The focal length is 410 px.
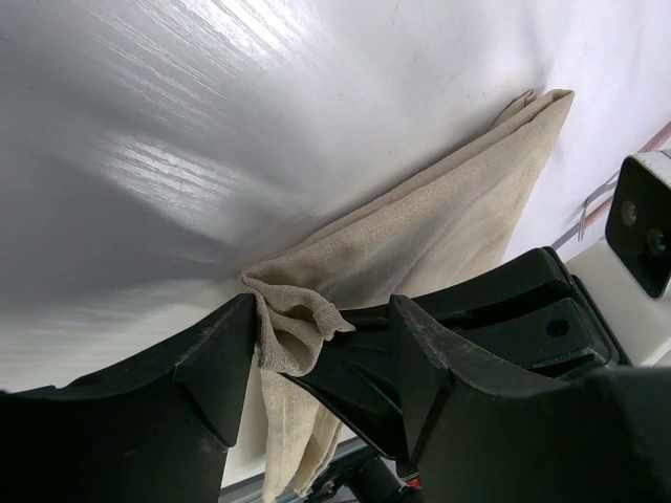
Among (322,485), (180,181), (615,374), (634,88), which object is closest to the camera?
(615,374)

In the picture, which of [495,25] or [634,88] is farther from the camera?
[634,88]

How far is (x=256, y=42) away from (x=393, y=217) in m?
0.097

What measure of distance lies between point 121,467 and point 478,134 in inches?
8.13

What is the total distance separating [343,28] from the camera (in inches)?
4.77

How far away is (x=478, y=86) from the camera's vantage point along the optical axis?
183mm

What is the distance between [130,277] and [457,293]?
0.121 metres

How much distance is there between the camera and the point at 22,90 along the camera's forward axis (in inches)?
3.28

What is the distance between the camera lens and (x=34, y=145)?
9.1 centimetres

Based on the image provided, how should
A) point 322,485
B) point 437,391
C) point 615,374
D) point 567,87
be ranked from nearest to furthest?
point 615,374
point 437,391
point 567,87
point 322,485

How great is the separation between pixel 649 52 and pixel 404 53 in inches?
9.87

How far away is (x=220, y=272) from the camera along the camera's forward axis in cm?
15.6

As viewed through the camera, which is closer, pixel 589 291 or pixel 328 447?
pixel 589 291

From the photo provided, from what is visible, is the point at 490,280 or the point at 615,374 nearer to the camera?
the point at 615,374

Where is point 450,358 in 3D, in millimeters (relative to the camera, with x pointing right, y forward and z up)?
(24, 86, -21)

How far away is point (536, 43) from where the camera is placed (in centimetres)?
19.0

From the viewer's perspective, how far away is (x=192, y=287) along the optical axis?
152 mm

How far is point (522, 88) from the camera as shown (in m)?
0.209

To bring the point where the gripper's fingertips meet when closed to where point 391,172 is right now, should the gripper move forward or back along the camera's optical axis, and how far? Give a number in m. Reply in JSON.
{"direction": "forward", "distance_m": 0.035}

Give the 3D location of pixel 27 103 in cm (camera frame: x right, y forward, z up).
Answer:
(-6.5, 8.5, 3.2)

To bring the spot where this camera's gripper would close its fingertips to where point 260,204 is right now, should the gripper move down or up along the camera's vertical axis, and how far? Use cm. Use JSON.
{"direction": "up", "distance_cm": 3.5}

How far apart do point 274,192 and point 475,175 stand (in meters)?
0.107

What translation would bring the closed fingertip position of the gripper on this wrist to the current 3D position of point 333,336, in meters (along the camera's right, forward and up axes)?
(0.004, 0.019, -0.016)

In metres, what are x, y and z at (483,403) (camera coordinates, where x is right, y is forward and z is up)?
(0.022, 0.062, -0.022)

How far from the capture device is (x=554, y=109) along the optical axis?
0.211m

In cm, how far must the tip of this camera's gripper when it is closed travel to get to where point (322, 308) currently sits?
1.5

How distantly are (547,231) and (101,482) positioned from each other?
459 mm
